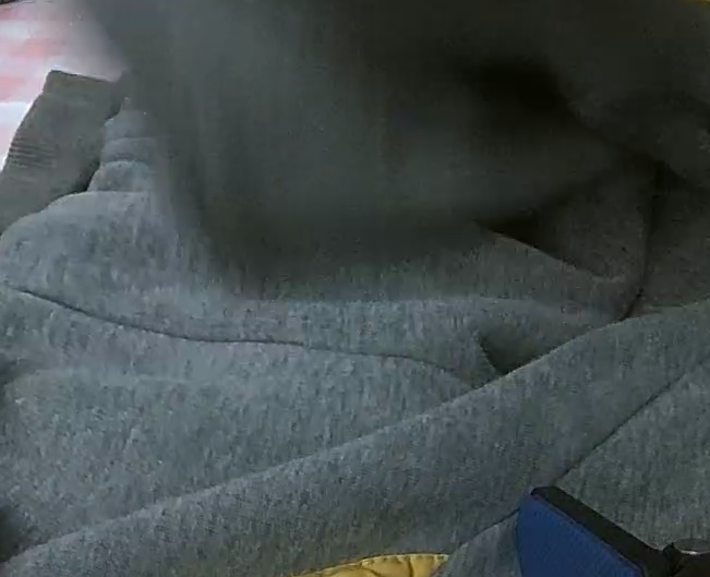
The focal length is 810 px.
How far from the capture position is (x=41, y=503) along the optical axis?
0.130 meters

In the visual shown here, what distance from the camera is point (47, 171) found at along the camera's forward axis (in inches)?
8.57

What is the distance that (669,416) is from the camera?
0.151m

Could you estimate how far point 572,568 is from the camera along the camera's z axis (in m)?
0.115

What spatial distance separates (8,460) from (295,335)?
0.061 meters

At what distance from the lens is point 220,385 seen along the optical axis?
0.495 ft

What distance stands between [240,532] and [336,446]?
0.077ft

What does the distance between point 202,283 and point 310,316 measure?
0.027 meters

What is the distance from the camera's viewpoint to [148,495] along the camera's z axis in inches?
5.21

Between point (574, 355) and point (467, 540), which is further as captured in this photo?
point (574, 355)

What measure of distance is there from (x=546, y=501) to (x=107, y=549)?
0.229ft

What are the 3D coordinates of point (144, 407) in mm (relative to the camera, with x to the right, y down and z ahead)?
(-39, 22, 146)

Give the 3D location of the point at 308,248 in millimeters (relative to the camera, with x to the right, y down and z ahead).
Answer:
(-10, -9, 178)

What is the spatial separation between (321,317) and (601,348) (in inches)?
2.23

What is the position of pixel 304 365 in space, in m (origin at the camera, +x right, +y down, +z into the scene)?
(-0.009, 0.015, 0.155)

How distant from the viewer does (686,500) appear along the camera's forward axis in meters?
0.140

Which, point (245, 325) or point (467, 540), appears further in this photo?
point (245, 325)

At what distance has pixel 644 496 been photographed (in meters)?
0.140

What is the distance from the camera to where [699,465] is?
0.472 ft

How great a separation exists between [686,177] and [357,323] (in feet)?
0.333
